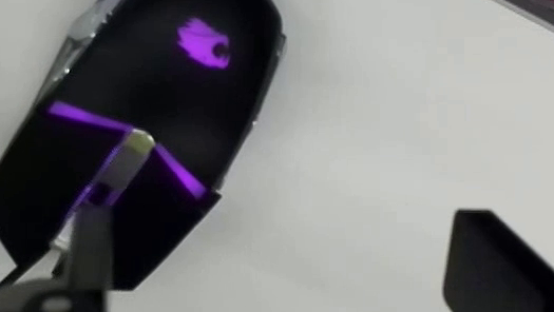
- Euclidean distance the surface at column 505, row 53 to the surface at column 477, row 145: 0.031 meters.
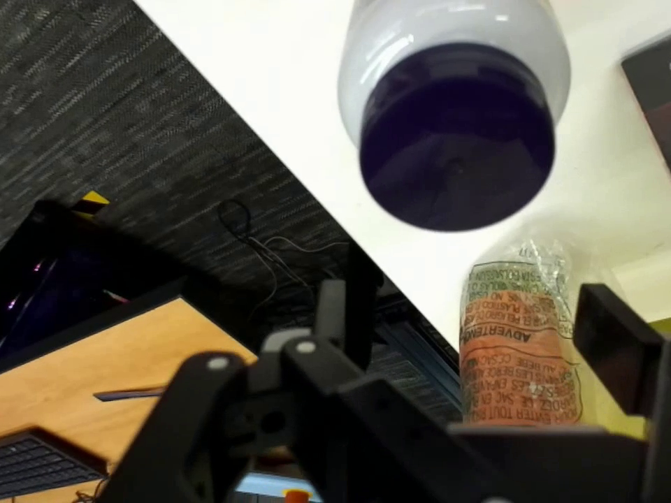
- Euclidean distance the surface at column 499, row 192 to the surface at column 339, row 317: 0.052 meters.
